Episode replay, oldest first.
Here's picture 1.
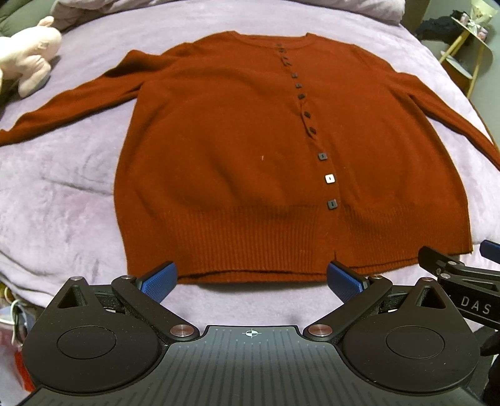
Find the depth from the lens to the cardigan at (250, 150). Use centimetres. 26.4cm.
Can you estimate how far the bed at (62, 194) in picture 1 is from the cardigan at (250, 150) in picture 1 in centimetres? 25.3cm.
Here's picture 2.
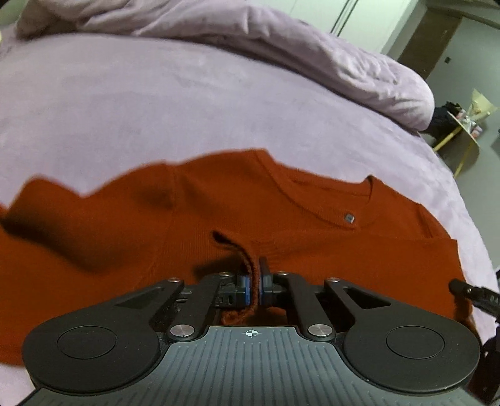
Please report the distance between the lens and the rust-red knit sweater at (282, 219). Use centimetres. 21.1cm.
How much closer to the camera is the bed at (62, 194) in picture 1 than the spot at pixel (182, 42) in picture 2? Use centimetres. 26.4cm.
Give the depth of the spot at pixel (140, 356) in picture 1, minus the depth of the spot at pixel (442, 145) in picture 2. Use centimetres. -143.8cm.
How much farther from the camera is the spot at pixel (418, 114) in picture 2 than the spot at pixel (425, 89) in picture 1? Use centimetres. 24.2cm.
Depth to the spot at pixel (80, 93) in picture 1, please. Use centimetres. 31.2cm.
